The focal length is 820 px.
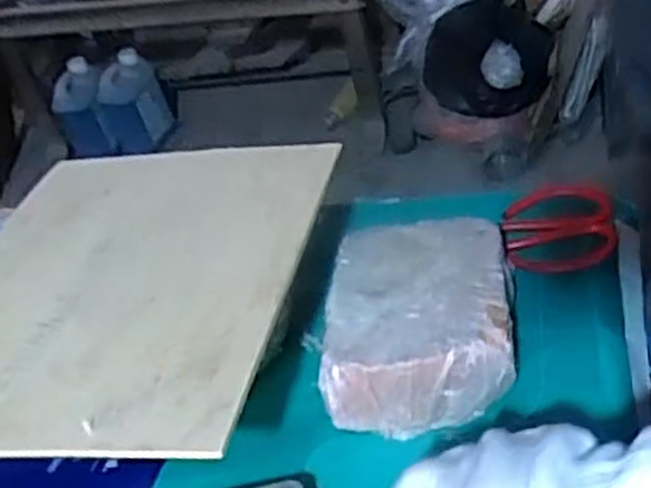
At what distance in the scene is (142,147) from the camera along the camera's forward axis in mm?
2232

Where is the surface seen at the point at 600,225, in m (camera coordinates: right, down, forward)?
(0.208, -0.014, 0.598)

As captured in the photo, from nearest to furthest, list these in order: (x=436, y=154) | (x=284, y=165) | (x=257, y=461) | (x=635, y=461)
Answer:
(x=635, y=461)
(x=257, y=461)
(x=284, y=165)
(x=436, y=154)

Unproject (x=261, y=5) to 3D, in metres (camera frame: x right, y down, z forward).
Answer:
(-0.136, -0.540, 1.910)

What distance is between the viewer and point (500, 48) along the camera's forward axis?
1.79m

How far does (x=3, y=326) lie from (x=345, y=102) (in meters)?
1.63

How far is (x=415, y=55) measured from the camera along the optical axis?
2.15m

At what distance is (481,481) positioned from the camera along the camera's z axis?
359mm

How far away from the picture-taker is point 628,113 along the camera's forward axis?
1.57 meters

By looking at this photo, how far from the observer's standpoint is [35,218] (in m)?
0.66

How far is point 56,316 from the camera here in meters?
0.56

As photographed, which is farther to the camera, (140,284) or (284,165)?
(284,165)

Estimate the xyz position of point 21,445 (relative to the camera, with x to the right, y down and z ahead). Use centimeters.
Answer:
(-15.7, 10.7, 47.4)

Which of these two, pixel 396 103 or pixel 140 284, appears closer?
pixel 140 284

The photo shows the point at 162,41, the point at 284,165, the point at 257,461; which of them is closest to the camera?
the point at 257,461

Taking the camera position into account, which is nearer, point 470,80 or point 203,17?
point 470,80

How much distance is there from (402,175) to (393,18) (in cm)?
45.8

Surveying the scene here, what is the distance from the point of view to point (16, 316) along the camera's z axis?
567mm

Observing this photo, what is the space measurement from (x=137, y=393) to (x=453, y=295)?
190mm

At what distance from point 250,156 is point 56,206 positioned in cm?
14.9

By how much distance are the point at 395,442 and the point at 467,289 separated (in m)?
0.10

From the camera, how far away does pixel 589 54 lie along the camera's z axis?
162.6 cm

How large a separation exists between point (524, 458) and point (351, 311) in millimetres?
176
